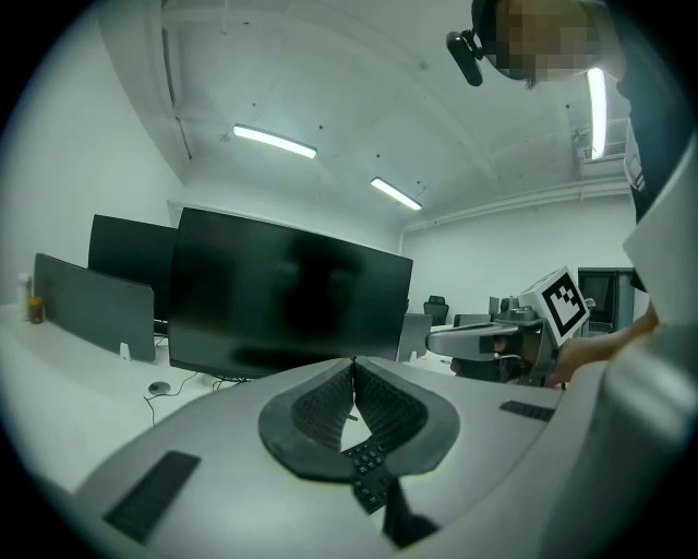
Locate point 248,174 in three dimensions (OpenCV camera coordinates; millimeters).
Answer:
(-2033, -2057, 2635)

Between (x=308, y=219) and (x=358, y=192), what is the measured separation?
133.7 centimetres

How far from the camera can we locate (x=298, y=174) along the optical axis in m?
3.070

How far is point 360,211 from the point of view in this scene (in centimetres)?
386.7

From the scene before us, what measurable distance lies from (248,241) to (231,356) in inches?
10.22

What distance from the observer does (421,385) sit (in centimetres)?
6.2

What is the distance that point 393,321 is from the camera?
47.5cm

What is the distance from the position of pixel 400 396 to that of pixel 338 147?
3.309 metres

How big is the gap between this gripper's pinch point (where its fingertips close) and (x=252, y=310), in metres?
0.308

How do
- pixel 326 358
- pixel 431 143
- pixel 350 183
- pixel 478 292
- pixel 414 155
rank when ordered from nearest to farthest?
pixel 326 358 → pixel 431 143 → pixel 414 155 → pixel 478 292 → pixel 350 183

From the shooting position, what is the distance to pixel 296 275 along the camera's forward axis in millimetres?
359

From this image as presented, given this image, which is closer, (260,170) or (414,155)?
(414,155)

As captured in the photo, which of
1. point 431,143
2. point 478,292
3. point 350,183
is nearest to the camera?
point 431,143

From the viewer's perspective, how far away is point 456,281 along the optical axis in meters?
3.056

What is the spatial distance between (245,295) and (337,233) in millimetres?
3482

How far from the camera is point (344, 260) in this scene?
402 mm

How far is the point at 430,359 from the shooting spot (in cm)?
82.7

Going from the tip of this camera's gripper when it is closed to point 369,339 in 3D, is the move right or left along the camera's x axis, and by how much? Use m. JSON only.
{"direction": "right", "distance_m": 0.043}

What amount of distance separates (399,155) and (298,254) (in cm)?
307.8

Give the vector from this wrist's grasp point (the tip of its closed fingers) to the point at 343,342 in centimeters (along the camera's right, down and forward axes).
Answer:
(-2.9, 11.4, 30.3)

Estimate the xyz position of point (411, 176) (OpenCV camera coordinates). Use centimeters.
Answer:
(119.7, -201.0, 285.1)

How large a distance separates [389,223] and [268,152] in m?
3.288

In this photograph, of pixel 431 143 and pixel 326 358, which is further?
pixel 431 143

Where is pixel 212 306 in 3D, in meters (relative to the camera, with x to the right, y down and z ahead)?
(-0.296, 0.060, 0.288)

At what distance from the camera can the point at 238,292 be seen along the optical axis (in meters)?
0.310

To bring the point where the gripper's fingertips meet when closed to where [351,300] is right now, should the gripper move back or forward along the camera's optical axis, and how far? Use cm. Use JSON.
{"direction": "forward", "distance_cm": 30.7}
